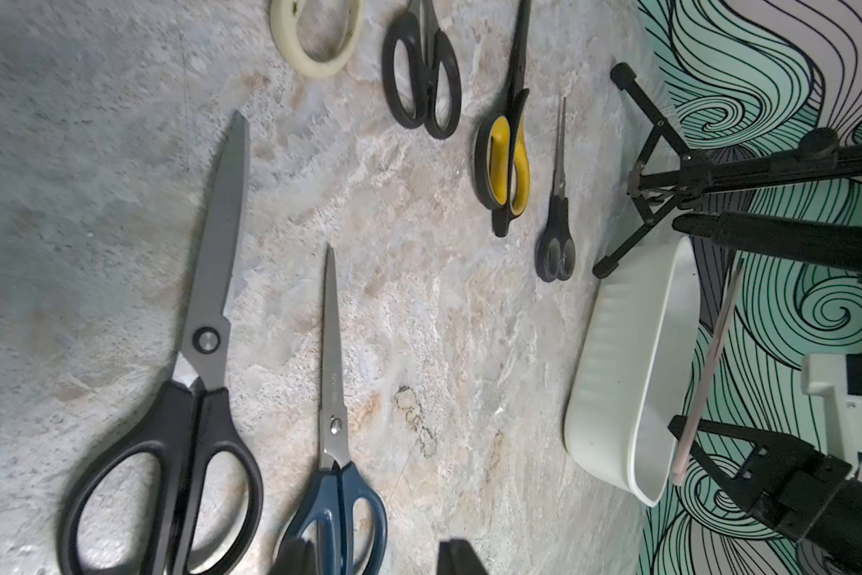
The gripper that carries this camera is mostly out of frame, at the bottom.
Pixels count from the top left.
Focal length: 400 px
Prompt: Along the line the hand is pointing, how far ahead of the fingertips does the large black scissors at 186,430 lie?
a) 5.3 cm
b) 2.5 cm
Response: a) 5.3 cm

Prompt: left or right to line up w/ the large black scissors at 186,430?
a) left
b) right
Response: a) left

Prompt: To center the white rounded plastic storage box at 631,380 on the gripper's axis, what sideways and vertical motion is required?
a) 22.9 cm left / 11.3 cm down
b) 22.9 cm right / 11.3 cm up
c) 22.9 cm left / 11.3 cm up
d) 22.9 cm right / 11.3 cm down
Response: d) 22.9 cm right / 11.3 cm down

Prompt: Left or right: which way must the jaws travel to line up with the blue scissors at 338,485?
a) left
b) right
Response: a) left

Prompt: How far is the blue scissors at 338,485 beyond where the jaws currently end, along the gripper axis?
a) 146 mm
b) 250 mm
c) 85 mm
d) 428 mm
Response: c) 85 mm

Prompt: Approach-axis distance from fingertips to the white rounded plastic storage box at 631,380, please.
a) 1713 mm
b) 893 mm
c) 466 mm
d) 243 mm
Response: d) 243 mm

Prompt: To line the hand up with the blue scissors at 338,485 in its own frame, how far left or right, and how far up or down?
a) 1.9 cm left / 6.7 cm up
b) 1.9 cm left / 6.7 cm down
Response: b) 1.9 cm left / 6.7 cm down

